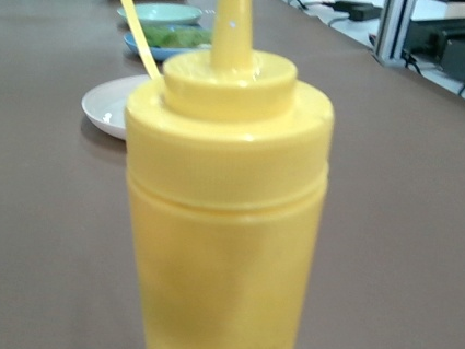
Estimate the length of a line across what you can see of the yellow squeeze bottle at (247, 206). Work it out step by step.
Real size: about 5.7 cm
Opposite edges: (131, 217), (324, 199)
Size in the image = sqrt((324 - 131)^2 + (217 - 199)^2) = 194 px
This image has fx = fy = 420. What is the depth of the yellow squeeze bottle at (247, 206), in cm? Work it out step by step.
Depth = focal length * real size / size in the image = 420 * 5.7 / 194 = 12.3 cm
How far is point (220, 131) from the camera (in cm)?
10.1
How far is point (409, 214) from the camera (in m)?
0.37
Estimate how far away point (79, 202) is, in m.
0.37
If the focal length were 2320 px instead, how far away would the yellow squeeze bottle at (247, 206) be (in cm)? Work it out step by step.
Depth = focal length * real size / size in the image = 2320 * 5.7 / 194 = 68.2 cm
